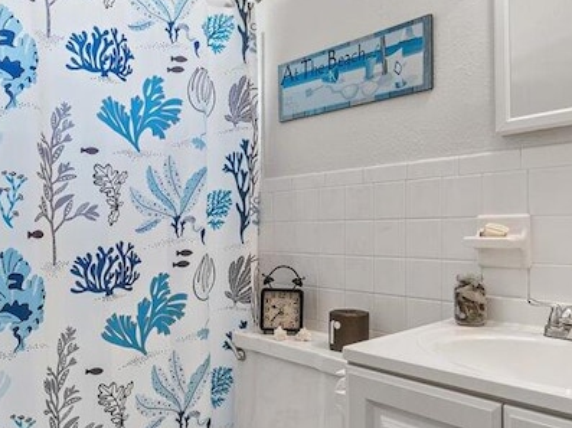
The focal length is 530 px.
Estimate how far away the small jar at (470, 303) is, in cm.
128.1
